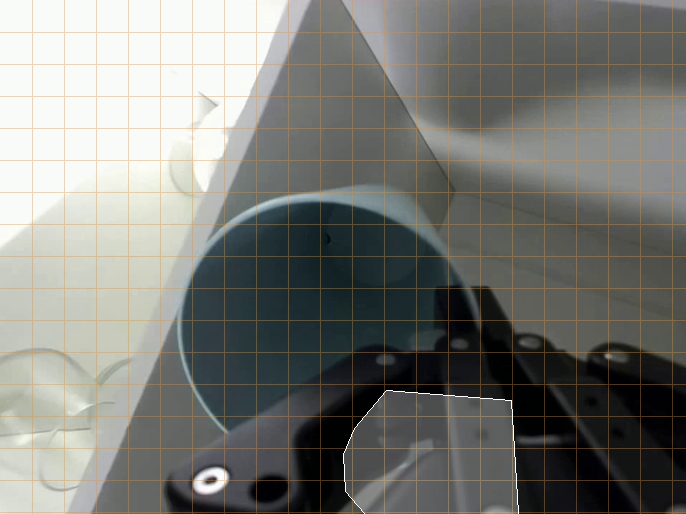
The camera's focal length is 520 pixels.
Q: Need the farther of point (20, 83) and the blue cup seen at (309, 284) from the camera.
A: point (20, 83)
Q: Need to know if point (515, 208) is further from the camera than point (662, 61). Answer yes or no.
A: yes
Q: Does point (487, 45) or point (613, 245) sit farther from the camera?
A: point (613, 245)
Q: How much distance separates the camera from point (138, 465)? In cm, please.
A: 23.4 cm
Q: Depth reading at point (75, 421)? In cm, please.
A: 44.7 cm
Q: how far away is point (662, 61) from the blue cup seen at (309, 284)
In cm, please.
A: 17.6 cm
